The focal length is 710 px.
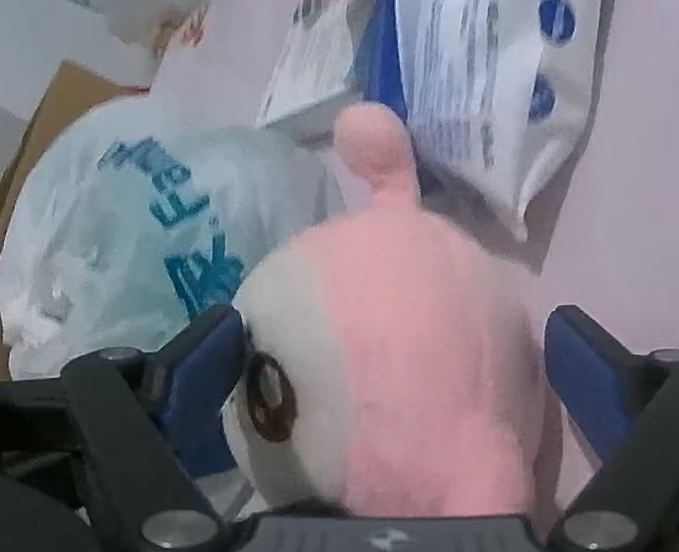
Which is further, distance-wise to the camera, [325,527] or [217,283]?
[217,283]

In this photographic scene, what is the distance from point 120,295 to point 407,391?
157 mm

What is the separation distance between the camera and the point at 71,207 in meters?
0.270

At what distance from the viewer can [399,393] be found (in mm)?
124

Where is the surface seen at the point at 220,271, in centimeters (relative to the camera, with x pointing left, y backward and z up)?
(4.3, -25.8, 0.1)

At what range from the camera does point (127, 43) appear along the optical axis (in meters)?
2.071

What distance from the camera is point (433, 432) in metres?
0.124

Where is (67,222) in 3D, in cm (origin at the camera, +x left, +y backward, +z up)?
(10.8, -26.7, 1.9)

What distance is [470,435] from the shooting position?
0.125m

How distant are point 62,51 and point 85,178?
77.01 inches

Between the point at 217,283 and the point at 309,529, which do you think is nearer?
the point at 309,529

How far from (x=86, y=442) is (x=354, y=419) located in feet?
0.190

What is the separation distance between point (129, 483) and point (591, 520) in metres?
0.046

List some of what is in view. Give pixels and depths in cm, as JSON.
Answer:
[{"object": "plush toy", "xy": [428, 335], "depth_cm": 12.5}, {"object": "wipes pack", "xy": [494, 0], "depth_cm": 20.8}]

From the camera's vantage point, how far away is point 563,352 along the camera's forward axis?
0.117 metres

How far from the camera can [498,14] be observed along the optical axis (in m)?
0.207

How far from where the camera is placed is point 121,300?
0.252 m
